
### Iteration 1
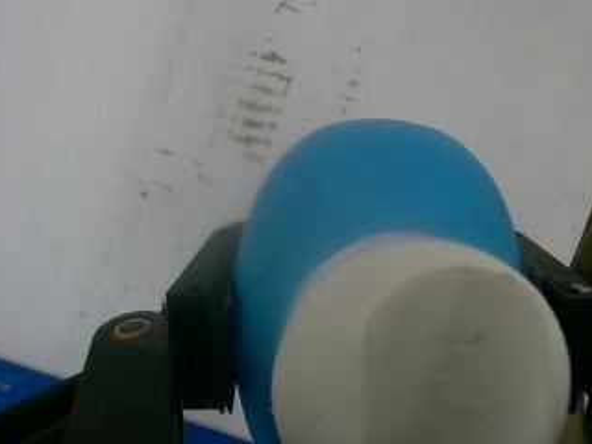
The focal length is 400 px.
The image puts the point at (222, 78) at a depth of 268 millimeters.
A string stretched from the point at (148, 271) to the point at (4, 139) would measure 129 millimeters.

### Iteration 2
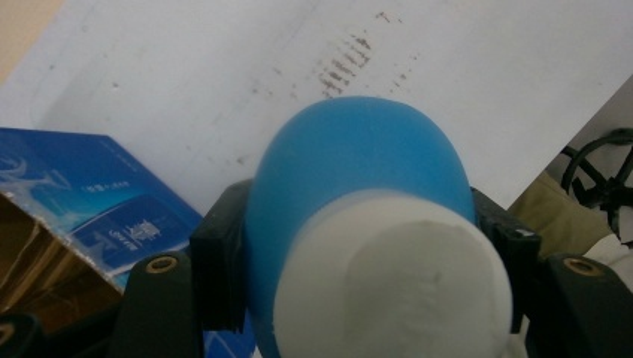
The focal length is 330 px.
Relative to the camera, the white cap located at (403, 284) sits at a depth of 57 millimeters.

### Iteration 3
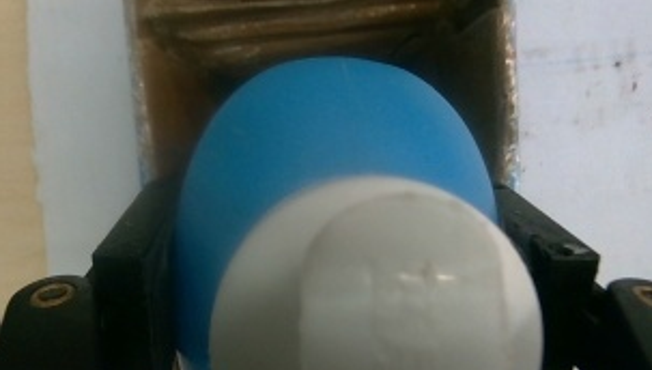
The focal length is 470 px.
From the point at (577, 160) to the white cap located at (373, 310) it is 292 millimeters.
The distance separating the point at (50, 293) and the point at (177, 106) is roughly 94 millimeters.
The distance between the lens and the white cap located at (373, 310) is 57 millimeters.

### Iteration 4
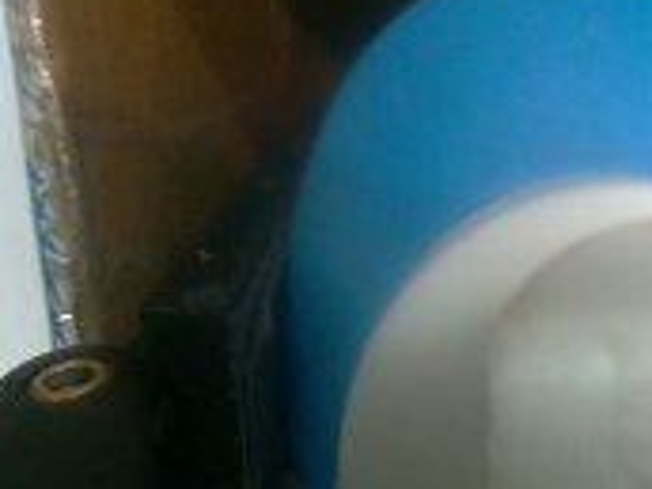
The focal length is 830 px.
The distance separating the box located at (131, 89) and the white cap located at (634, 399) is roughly 73 millimeters.
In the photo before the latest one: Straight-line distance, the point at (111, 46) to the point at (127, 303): 268 millimeters.

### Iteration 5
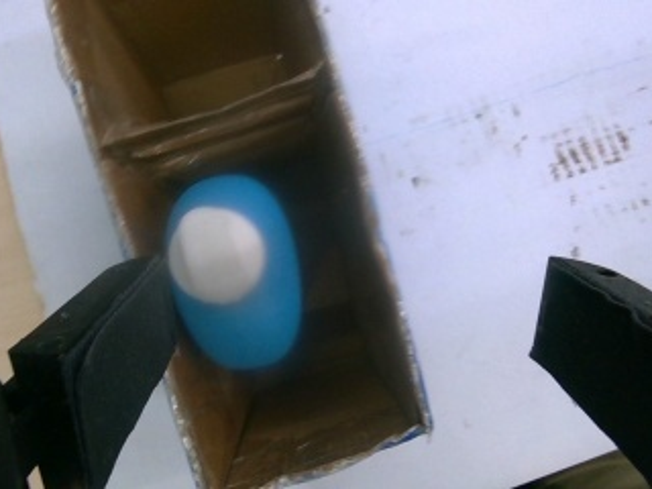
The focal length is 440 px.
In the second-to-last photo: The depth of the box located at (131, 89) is 104 millimeters.

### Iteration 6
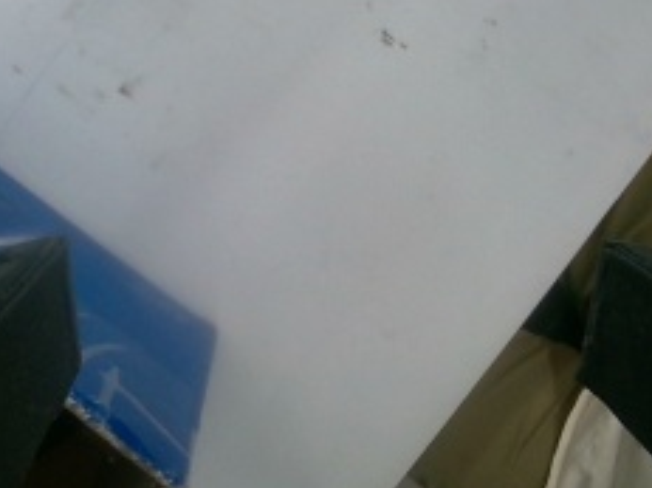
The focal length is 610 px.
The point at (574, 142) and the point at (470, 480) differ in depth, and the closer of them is the point at (574, 142).
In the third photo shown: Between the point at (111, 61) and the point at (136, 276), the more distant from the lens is the point at (111, 61).
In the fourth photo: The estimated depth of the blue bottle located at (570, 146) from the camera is 72 millimeters.
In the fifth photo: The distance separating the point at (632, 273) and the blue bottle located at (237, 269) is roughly 357 millimeters.
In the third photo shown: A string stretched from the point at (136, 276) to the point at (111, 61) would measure 264 millimeters.
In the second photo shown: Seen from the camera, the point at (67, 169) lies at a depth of 248 millimeters.
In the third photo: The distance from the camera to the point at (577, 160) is 306 millimeters.
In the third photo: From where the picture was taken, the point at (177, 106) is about 153 millimeters away.
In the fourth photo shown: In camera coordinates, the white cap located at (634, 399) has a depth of 55 millimeters.
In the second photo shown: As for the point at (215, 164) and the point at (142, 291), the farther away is the point at (215, 164).
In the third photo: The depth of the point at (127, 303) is 72 millimeters.
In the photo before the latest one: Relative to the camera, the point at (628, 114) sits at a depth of 375 millimeters.
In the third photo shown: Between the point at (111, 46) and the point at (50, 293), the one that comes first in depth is the point at (50, 293).
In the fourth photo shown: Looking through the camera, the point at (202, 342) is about 76 millimeters away.
